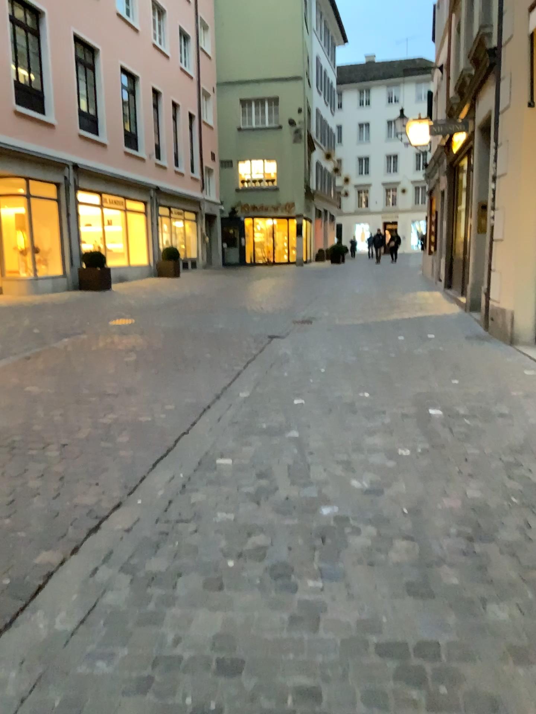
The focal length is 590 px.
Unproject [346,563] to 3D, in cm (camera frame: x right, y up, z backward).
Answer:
(31, -83, -229)

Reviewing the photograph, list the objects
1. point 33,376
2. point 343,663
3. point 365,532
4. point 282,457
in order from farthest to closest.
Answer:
point 33,376
point 282,457
point 365,532
point 343,663

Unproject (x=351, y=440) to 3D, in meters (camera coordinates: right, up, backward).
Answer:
(0.52, -0.56, -3.63)

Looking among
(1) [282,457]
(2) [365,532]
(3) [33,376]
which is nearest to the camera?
(2) [365,532]

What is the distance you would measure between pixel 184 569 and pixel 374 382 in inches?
108

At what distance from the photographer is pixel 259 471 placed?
3221 mm

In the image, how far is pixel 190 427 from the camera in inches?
156

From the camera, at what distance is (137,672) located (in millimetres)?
1751

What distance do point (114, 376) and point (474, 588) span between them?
3432mm

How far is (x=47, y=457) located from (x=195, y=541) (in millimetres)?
1331

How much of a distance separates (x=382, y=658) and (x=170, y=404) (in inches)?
112

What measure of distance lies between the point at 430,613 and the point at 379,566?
1.05 feet

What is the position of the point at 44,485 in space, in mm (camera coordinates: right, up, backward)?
(-1153, -707, -3084)

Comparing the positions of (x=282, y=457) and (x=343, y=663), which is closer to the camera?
(x=343, y=663)

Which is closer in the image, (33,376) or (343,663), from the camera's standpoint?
(343,663)

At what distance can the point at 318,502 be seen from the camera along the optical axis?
2.82m

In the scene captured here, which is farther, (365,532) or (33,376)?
(33,376)

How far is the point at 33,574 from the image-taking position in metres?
2.29

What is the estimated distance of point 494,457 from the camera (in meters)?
3.29

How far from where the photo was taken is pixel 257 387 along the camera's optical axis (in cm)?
470

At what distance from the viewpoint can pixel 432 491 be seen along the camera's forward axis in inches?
115

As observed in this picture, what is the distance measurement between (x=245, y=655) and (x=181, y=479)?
55.7 inches

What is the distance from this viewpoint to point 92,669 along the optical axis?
1774 millimetres
